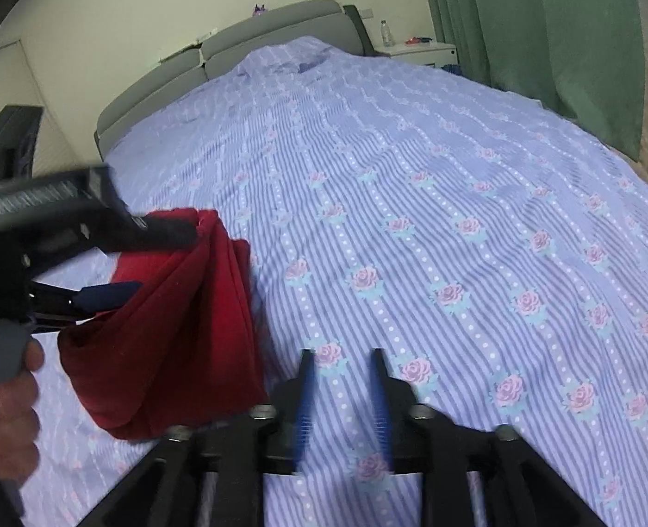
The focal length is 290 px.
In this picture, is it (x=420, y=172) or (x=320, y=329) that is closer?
(x=320, y=329)

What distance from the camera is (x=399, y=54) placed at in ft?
4.461

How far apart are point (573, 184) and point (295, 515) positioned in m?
0.389

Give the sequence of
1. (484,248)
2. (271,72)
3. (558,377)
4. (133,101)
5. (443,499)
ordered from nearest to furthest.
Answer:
(443,499)
(558,377)
(484,248)
(271,72)
(133,101)

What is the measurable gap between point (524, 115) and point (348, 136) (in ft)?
0.942

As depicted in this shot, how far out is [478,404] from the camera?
5.57 inches

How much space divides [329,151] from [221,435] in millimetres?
360

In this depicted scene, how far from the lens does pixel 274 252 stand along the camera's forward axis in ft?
0.896

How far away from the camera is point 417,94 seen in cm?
44.7

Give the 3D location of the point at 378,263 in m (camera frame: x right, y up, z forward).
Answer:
(0.044, 0.000, 0.227)

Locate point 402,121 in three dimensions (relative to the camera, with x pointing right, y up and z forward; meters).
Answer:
(0.114, 0.213, 0.376)

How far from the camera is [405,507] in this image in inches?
4.58

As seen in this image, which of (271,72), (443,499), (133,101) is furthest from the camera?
(133,101)

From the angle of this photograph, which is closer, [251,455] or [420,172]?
[251,455]

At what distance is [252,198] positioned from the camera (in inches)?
13.65

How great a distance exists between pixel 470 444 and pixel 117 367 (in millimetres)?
169

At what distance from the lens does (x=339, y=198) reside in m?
0.292

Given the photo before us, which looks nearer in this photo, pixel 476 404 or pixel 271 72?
pixel 476 404

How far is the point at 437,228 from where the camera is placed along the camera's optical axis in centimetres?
23.1

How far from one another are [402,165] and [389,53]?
5.278ft

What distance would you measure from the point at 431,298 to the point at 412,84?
51.4 centimetres

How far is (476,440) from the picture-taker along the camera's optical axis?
0.061m

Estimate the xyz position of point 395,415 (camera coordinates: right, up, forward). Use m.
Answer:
(0.021, -0.046, 0.076)
